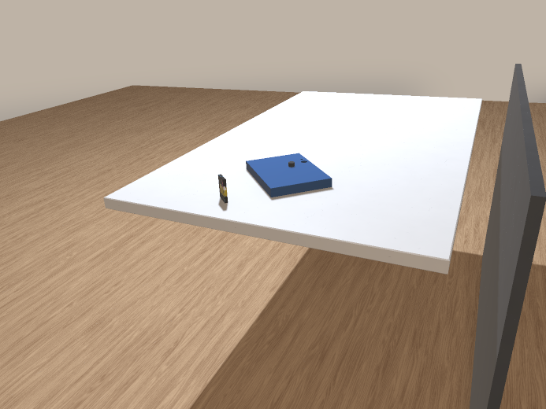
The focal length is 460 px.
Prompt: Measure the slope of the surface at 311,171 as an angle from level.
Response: 0°.

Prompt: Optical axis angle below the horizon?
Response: 25°.

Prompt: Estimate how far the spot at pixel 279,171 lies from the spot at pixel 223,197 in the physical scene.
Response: 17.7 cm.

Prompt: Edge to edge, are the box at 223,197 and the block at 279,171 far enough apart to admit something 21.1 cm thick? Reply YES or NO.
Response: NO.

